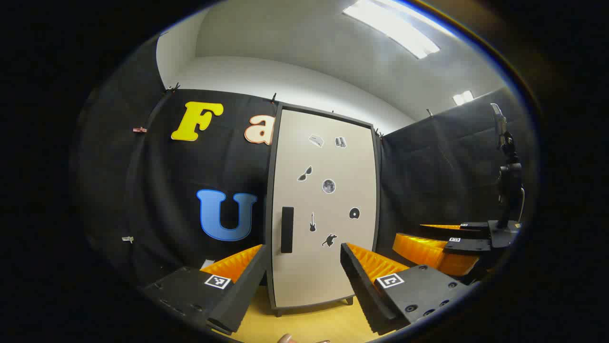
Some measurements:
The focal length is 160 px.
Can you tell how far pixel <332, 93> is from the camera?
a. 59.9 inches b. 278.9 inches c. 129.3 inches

a

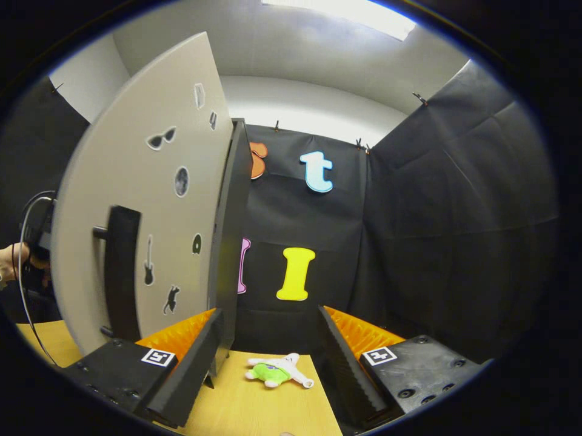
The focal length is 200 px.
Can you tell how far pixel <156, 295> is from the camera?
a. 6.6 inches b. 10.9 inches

a

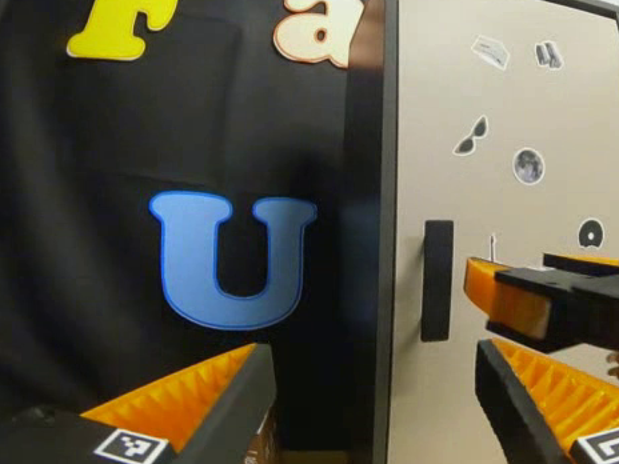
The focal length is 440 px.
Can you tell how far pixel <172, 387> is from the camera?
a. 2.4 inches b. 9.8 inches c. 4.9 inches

c

